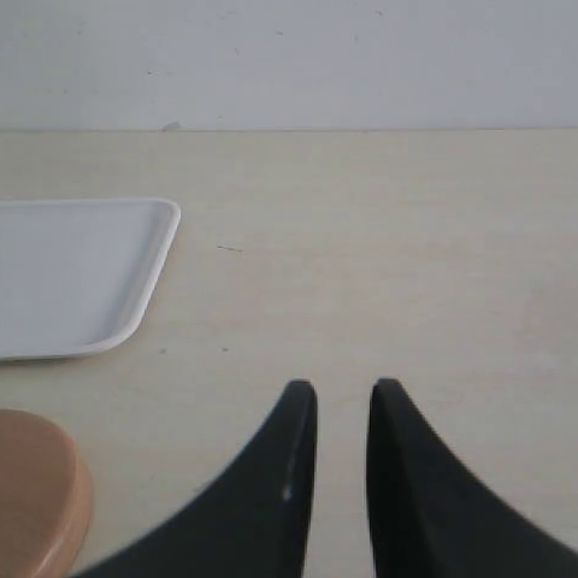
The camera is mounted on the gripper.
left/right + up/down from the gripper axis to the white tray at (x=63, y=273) left 21.2 cm, down 9.3 cm
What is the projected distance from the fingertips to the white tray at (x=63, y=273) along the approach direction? about 32.3 cm
